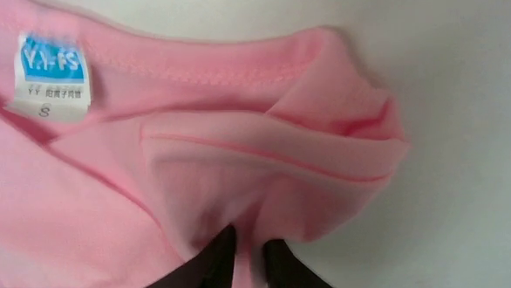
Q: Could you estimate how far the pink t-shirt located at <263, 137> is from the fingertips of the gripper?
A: 0.053 m
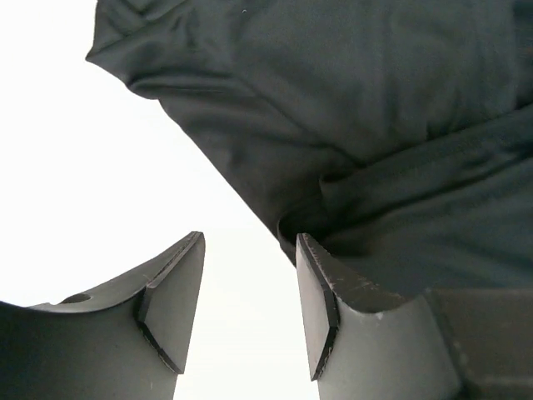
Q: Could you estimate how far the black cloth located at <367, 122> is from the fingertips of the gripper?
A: 0.115 m
